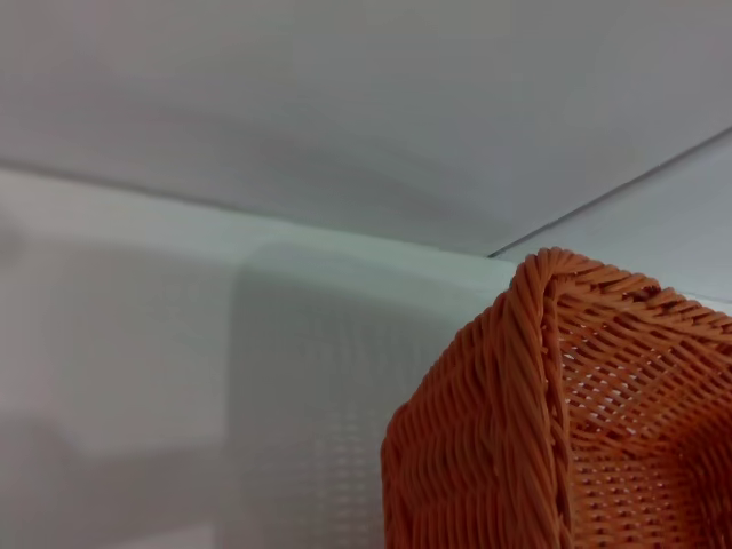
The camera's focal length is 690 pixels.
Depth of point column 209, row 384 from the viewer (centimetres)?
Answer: ~30 centimetres.
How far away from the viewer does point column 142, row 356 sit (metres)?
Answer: ~0.28 metres.
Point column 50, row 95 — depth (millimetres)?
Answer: ~249 millimetres.
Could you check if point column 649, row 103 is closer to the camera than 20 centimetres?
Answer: No.
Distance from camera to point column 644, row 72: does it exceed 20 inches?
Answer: No.
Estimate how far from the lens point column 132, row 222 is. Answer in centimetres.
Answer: ~30 centimetres.
